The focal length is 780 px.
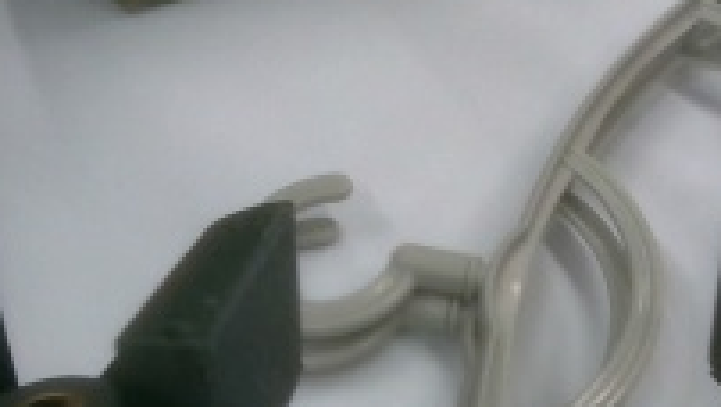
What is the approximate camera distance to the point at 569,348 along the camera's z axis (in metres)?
0.242

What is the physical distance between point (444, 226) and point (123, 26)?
180 millimetres

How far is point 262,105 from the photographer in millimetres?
321

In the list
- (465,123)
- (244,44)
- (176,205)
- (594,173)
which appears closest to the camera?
(594,173)

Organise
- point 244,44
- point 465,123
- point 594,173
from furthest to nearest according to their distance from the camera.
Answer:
1. point 244,44
2. point 465,123
3. point 594,173

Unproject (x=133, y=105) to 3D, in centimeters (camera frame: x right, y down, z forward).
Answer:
(-9.0, -4.0, 32.4)

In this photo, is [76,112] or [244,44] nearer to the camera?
[76,112]

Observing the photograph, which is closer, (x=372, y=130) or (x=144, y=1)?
(x=372, y=130)

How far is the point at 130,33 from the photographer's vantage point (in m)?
0.355

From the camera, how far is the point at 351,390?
237 mm

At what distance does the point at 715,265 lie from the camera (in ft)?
0.851

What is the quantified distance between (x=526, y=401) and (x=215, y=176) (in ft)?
0.464

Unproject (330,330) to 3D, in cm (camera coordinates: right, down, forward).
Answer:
(-0.8, 3.7, 22.9)

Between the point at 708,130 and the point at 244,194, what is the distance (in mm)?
185

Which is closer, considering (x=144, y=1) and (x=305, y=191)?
(x=305, y=191)

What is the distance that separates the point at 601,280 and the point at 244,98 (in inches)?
6.34

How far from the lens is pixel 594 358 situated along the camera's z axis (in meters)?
0.239

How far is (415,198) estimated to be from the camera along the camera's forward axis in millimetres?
286

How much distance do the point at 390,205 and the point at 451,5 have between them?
126mm

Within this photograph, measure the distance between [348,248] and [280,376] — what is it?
0.600 feet

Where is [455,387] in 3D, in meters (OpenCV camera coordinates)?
(0.029, 0.056, 0.236)

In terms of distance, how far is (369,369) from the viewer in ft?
0.791

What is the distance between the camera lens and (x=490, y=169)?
0.965 ft
